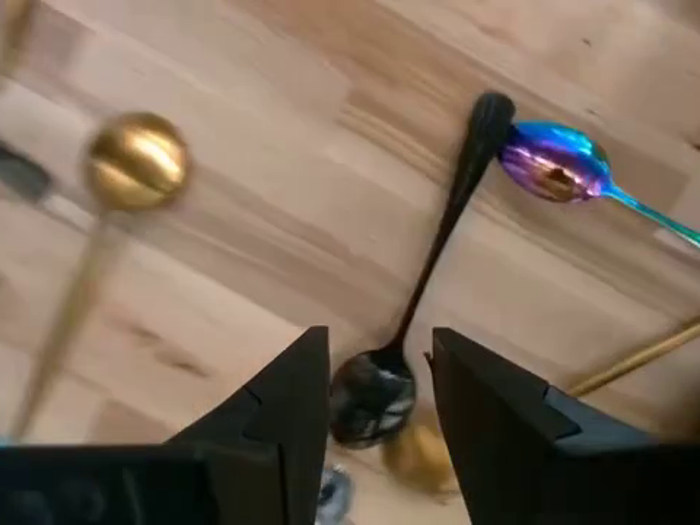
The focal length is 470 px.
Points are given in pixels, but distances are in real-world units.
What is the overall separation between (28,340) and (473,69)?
0.934 feet

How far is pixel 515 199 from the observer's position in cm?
23.9

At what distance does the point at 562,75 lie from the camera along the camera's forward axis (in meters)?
0.229

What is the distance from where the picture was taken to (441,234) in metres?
0.243

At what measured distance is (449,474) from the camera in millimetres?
251

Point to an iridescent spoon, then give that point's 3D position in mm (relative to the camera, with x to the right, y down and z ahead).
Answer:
(551,162), at (95, -47, 224)

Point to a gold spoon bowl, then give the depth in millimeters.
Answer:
(420, 455), 252 millimeters

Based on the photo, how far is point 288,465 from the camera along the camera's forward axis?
0.062m

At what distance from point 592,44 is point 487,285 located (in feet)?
0.413

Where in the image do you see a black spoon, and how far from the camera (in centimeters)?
(428, 277), 24.7 centimeters

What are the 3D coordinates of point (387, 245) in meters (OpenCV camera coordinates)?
(0.019, -0.009, 0.247)

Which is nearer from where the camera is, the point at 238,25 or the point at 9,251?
the point at 238,25

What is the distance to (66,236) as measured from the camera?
257 mm

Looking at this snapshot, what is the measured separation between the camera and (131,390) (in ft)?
0.876

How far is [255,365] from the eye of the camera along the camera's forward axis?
0.260 meters

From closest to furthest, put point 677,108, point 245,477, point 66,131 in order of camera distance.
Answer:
point 245,477 < point 677,108 < point 66,131

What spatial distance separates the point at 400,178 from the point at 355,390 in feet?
0.369

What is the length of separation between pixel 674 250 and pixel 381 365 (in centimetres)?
15.8

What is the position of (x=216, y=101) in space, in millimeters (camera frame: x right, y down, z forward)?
(-69, -83, 242)

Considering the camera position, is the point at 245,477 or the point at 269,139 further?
the point at 269,139
